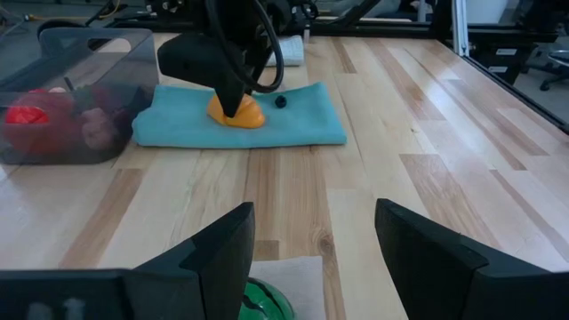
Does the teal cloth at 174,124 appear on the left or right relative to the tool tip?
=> left
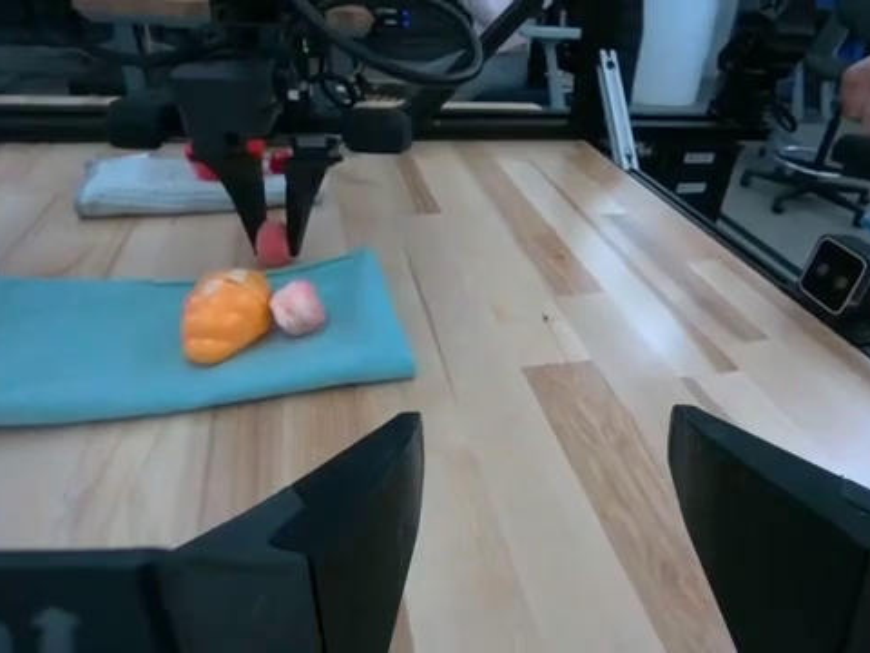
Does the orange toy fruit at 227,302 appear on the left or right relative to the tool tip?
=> left
